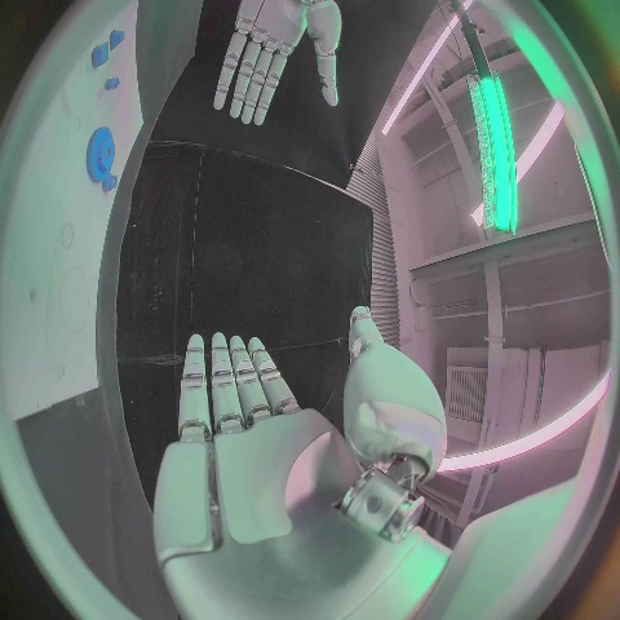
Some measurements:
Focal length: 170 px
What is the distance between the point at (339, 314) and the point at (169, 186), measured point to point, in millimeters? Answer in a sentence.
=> Measured point to point, the point at (339, 314) and the point at (169, 186) are 979 mm apart.
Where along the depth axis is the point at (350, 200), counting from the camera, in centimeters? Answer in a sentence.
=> Relative to the camera, the point at (350, 200) sits at a depth of 104.1 cm.
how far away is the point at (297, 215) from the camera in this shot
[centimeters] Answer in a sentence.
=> The distance between the lens and the point at (297, 215) is 85.1 cm.
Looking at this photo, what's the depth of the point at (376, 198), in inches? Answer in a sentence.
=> The point at (376, 198) appears at a camera distance of 56.0 in.
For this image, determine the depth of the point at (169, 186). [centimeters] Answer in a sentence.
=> The distance from the camera to the point at (169, 186) is 52.9 cm.
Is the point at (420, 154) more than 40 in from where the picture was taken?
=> yep
